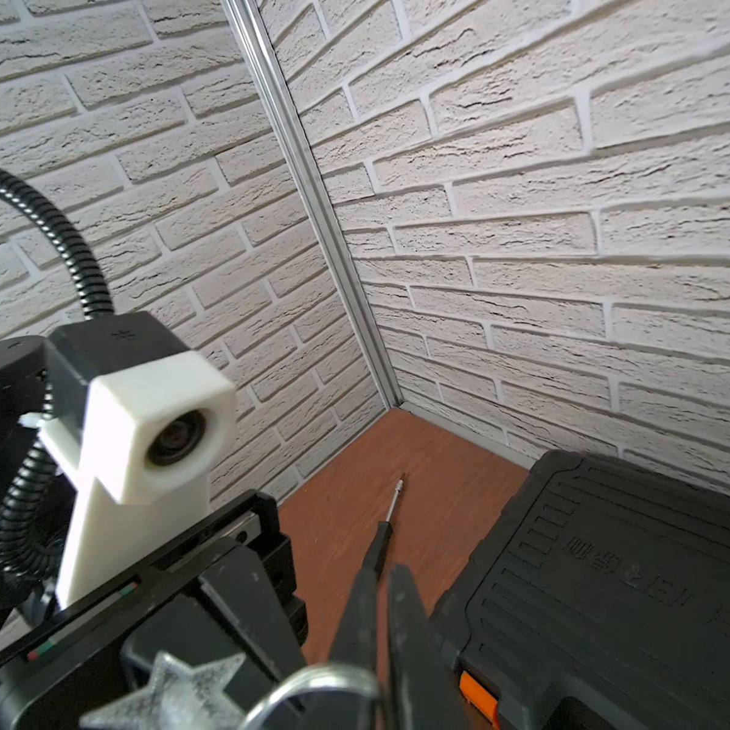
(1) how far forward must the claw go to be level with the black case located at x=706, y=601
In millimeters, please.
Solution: 158 millimetres
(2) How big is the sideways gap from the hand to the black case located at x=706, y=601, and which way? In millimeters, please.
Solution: right: 264 millimetres
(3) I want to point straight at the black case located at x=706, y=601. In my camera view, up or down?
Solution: down
